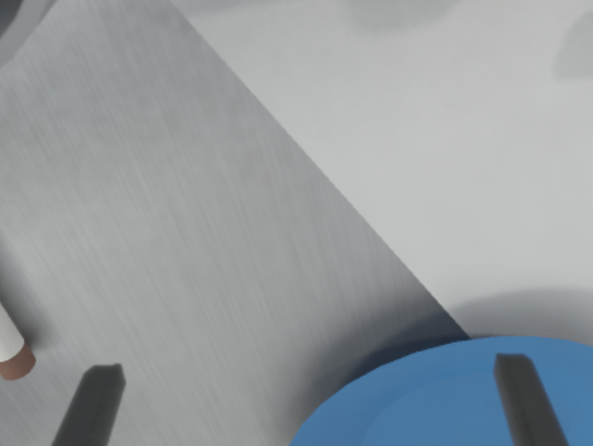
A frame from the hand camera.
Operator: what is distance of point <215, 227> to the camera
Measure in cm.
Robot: 25.7 cm
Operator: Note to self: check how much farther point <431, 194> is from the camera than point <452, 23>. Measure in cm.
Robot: 4.2 cm
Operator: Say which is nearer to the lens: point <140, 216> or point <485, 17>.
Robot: Point <485, 17>
